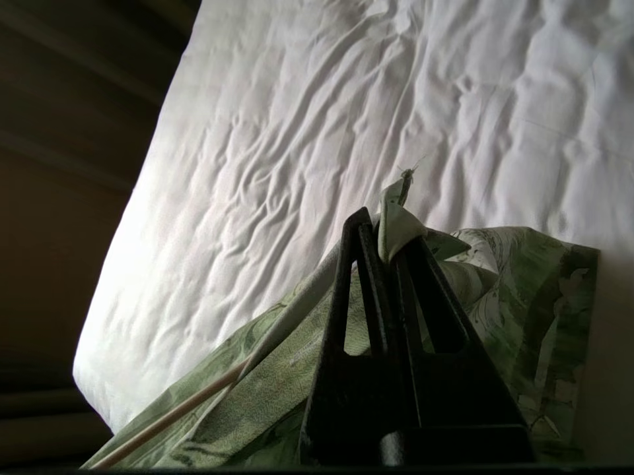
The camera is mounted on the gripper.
| sensor-to-point (x=216, y=152) distance | 71 centimetres. |
| point (x=559, y=168) depth (from camera) | 35 centimetres. |
| distance camera to point (x=11, y=116) | 128 centimetres. |
| distance to point (x=285, y=237) minus distance to point (x=629, y=82) | 22 centimetres. |
| depth at point (x=194, y=254) | 67 centimetres. |
| point (x=140, y=375) camera range | 68 centimetres. |
